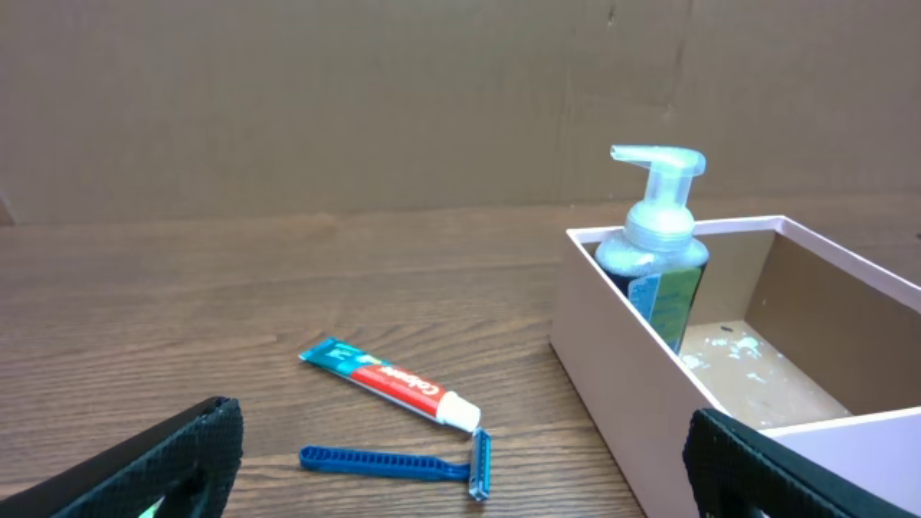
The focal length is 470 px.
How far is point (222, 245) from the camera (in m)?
0.521
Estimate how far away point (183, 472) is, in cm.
7.7
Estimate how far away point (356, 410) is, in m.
0.319
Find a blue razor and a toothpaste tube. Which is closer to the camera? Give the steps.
Blue razor: at (321, 459), depth ≈ 27.4 cm
Toothpaste tube: at (337, 357), depth ≈ 34.7 cm
Comparison: 27.4 < 34.7
Answer: blue razor
